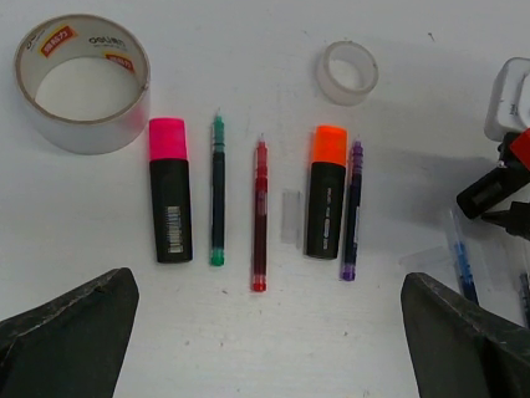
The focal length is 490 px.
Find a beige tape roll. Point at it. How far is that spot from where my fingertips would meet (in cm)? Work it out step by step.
Where the fingertips would meet: pixel (266, 282), depth ≈ 14.9 cm
Beige tape roll: pixel (62, 39), depth ≈ 33.8 cm
Ahead = object depth - fingertip depth = 33.8 - 14.9 = 18.9 cm
Right of the fingertips ≈ -14.9 cm
Down from the fingertips ≈ -14.8 cm
Straight-line distance = √(ahead² + right² + down²) = √(18.9² + (-14.9)² + (-14.8)²) = 28.3 cm
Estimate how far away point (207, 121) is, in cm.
37.7
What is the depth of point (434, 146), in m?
0.425
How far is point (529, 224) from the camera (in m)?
0.297
